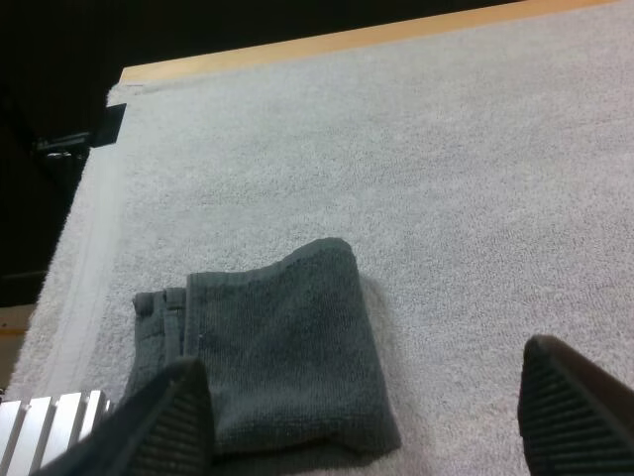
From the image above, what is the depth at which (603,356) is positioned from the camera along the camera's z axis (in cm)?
36.7

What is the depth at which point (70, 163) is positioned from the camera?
0.69 m

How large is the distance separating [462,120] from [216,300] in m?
0.33

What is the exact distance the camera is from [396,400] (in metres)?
0.36

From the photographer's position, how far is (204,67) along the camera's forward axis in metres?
0.76

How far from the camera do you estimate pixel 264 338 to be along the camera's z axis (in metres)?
0.38

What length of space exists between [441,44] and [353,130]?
0.20 meters

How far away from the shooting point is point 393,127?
59.6cm

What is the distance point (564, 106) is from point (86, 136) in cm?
51.2

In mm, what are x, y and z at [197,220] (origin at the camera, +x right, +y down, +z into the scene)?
(-115, -24, 526)

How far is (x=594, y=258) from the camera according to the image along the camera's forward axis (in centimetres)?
42.9

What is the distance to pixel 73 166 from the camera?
685 mm

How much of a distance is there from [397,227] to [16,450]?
30.2 centimetres

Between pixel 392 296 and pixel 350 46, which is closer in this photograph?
pixel 392 296

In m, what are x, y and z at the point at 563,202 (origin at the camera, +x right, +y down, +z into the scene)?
(0.184, -0.036, 0.478)

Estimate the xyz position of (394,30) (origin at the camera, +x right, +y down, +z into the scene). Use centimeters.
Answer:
(8.2, -27.5, 76.6)

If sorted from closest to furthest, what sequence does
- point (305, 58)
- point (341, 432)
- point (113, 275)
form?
point (341, 432), point (113, 275), point (305, 58)

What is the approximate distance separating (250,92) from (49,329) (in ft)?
1.19

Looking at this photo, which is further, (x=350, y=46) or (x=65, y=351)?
(x=350, y=46)

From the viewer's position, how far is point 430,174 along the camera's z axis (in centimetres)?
53.1

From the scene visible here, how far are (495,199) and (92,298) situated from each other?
32.8 centimetres

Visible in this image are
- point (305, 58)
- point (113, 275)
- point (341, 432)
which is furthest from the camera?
point (305, 58)
